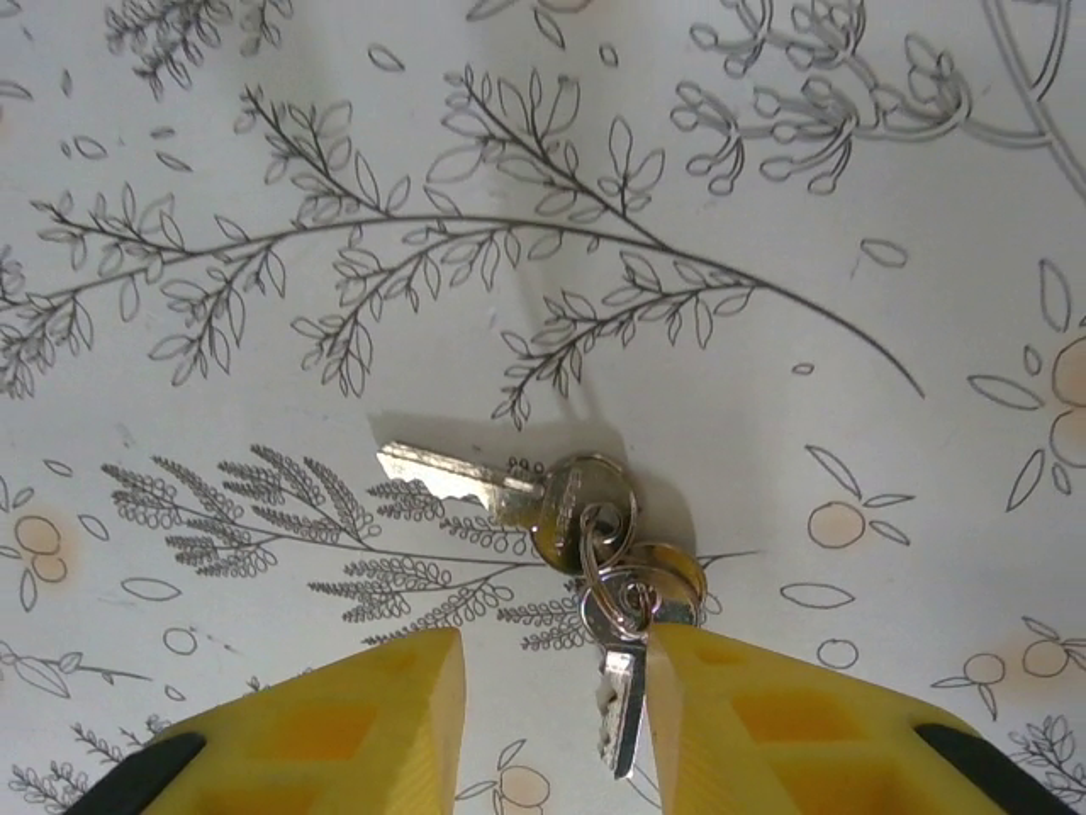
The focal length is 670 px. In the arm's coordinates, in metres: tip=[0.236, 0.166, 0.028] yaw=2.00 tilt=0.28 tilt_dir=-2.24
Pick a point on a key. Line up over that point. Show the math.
Key: pixel (545, 505)
Going straight down, the gripper lands at: (569, 598)
Error right in the picture ~ -0.003 m
Error up in the picture ~ 0.017 m
Picture right, in the arm's axes = (cos(yaw), sin(yaw)) = (cos(2.00), sin(2.00)) = (-0.416, 0.909)
Picture up, in the arm's axes = (-sin(yaw), cos(yaw)) = (-0.909, -0.416)
Move = error right * picture right + error up * picture up = -0.003 * (-0.416, 0.909) + 0.017 * (-0.909, -0.416) = (-0.014, -0.010) m
Goal = tip + move = (0.236, 0.166) + (-0.014, -0.010) = (0.222, 0.156) m
Length of the move = sqrt((-0.014)**2 + (-0.010)**2) = 0.017 m
Lined up already (within 0.02 m)? 0.017 < 0.02, so yes
